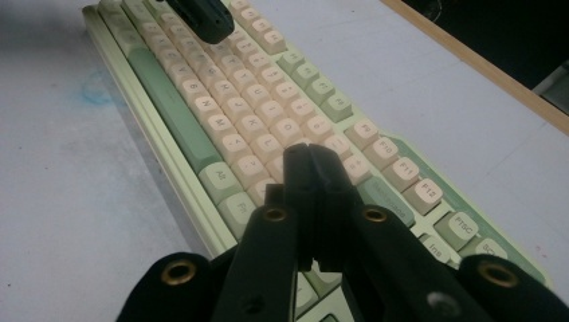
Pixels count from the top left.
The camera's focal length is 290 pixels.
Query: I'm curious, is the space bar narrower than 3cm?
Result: Yes.
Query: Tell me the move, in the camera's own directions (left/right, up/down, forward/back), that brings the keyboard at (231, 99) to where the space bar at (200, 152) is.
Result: Left 1.3cm, down 3.7cm, back 2.8cm.
